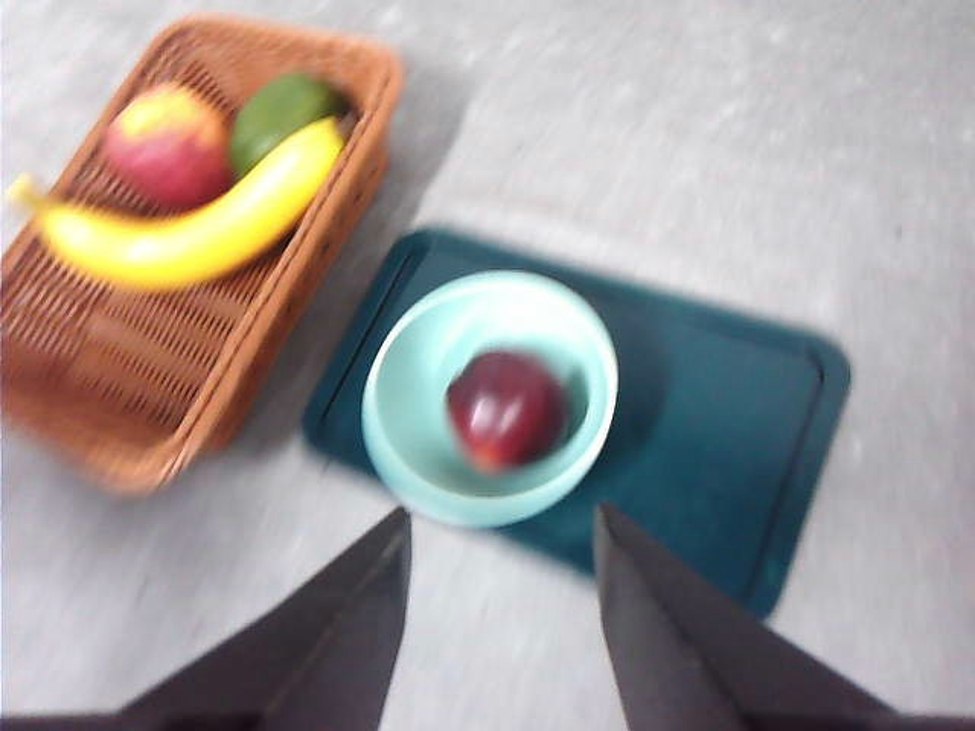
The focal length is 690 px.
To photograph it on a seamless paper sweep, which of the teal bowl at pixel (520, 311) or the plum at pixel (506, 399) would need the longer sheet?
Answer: the teal bowl
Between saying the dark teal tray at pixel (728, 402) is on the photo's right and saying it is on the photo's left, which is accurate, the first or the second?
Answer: the first
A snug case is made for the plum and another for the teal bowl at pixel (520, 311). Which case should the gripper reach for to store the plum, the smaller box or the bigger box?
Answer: the smaller box
